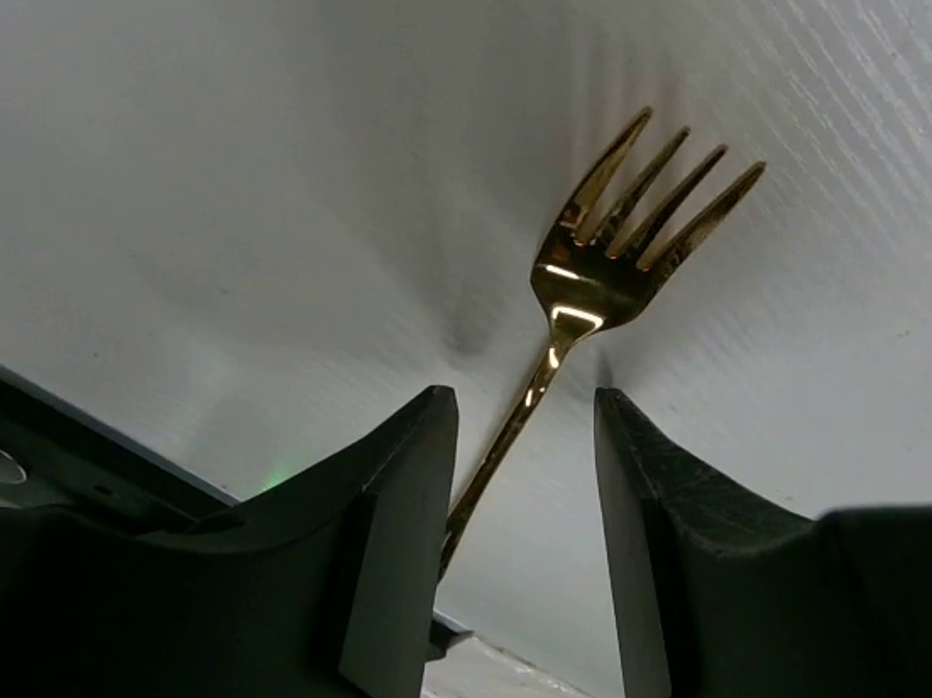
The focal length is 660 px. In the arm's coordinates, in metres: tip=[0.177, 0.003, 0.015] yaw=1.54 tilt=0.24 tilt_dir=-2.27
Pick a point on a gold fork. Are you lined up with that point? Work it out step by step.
Gold fork: pixel (596, 279)
Going straight down, the gripper lands at: (525, 379)
Error right in the picture ≈ 0.015 m
Error up in the picture ≈ 0.033 m
Picture right, in the arm's axes = (cos(yaw), sin(yaw)) = (cos(1.54), sin(1.54)) = (0.031, 1.000)
Picture up, in the arm's axes = (-sin(yaw), cos(yaw)) = (-1.000, 0.031)
Move = error right × picture right + error up × picture up = 0.015 × (0.031, 1.000) + 0.033 × (-1.000, 0.031) = (-0.033, 0.016) m
Goal = tip + move = (0.177, 0.003) + (-0.033, 0.016) = (0.144, 0.019) m
Length of the move = √((-0.033)² + 0.016²) = 0.037 m
Lined up (within 0.02 m)? 0.037 ≥ 0.02, so no
